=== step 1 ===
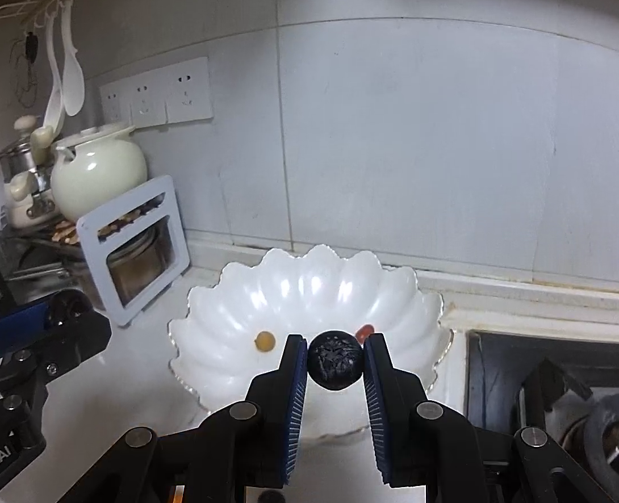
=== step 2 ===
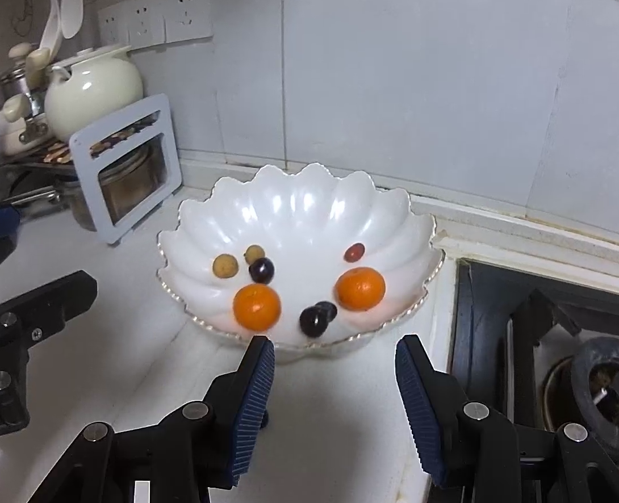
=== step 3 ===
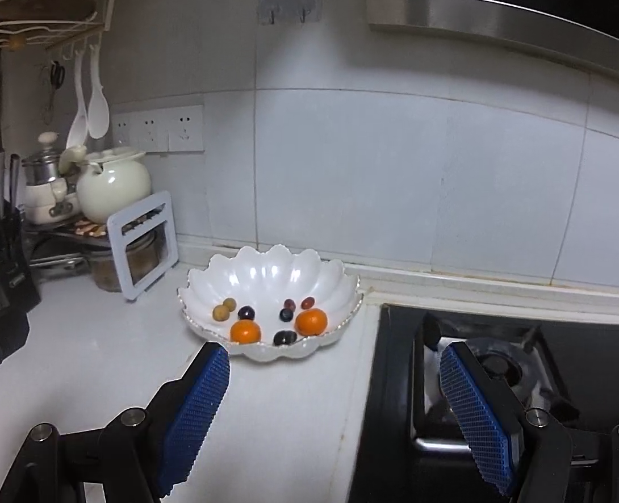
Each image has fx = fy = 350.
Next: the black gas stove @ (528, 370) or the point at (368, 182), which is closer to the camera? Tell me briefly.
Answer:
That's the black gas stove @ (528, 370).
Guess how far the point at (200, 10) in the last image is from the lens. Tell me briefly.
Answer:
The depth is 20.8 inches.
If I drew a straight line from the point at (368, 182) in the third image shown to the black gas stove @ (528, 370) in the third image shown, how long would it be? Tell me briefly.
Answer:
Somewhere around 15.6 inches.
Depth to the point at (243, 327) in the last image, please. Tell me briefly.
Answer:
18.8 inches.
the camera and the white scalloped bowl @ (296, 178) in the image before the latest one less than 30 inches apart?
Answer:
yes
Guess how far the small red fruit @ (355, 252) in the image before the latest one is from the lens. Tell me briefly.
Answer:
Roughly 15.4 inches from the viewpoint.
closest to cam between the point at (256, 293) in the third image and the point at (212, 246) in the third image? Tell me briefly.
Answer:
the point at (256, 293) in the third image
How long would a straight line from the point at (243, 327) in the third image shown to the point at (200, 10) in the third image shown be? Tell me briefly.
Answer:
I get 22.6 inches.
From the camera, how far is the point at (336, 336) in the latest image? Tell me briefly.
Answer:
Around 18.2 inches.
